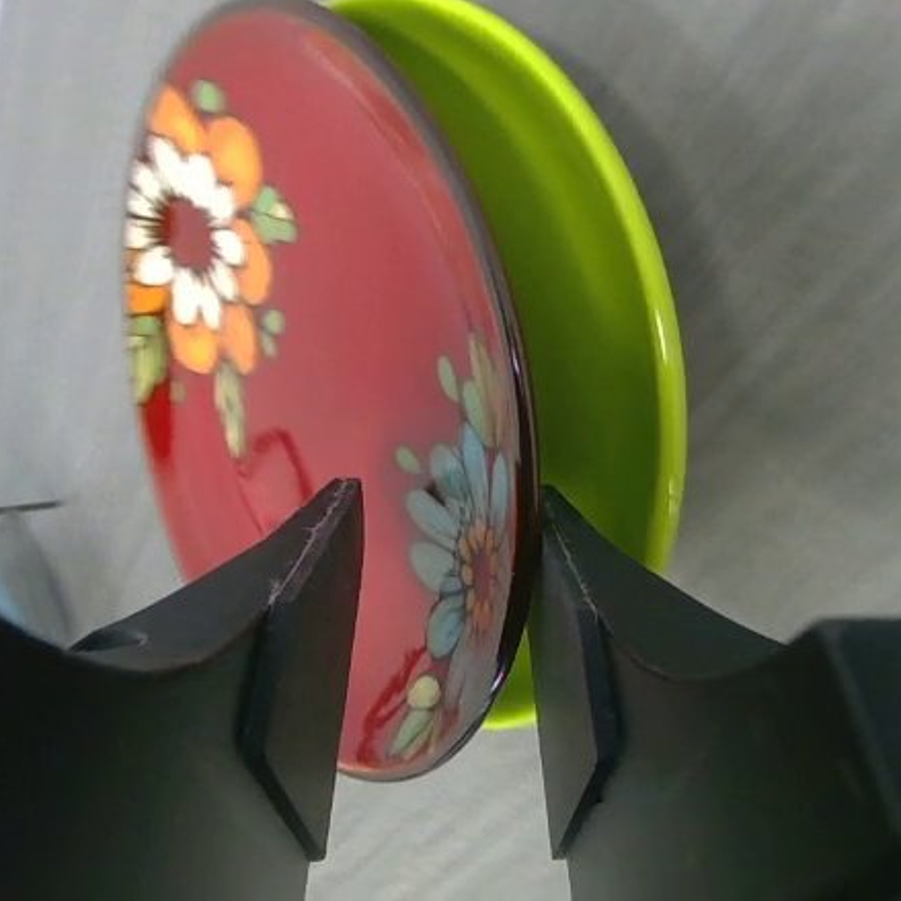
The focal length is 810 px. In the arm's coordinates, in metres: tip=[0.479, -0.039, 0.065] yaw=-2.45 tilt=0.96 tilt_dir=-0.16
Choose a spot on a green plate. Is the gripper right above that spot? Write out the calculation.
Green plate: pixel (553, 181)
Spot straight below the gripper: (442, 502)
Gap right in the image ≈ 0.008 m
Gap up in the image ≈ 0.060 m
Image right, in the arm's axes = (cos(yaw), sin(yaw)) = (cos(-2.45), sin(-2.45)) = (-0.770, -0.638)
Image up, in the arm's axes = (-sin(yaw), cos(yaw)) = (0.638, -0.770)
Move = gap right * image right + gap up * image up = 0.008 * (-0.770, -0.638) + 0.060 * (0.638, -0.770) = (0.032, -0.051) m
New position = tip + move = (0.479, -0.039) + (0.032, -0.051) = (0.511, -0.090) m
Length of the move = sqrt(0.032^2 + (-0.051)^2) = 0.060 m
Lined up (within 0.02 m)? 0.060 >= 0.02, so no
